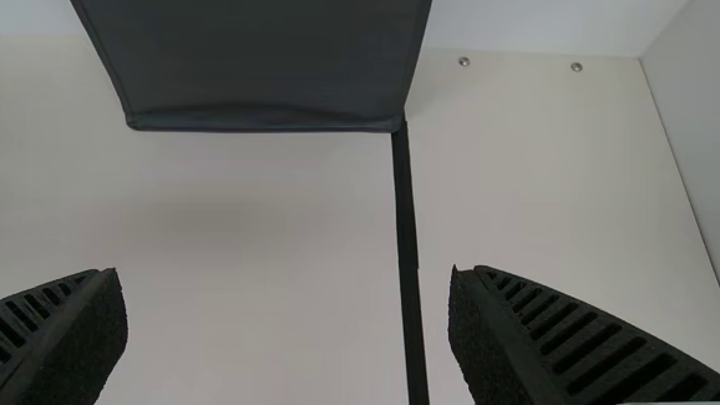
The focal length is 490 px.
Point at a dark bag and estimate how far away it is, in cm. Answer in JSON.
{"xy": [298, 41], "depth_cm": 41.9}
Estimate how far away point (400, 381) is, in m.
0.426
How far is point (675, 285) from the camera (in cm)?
47.9
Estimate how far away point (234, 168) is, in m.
0.511
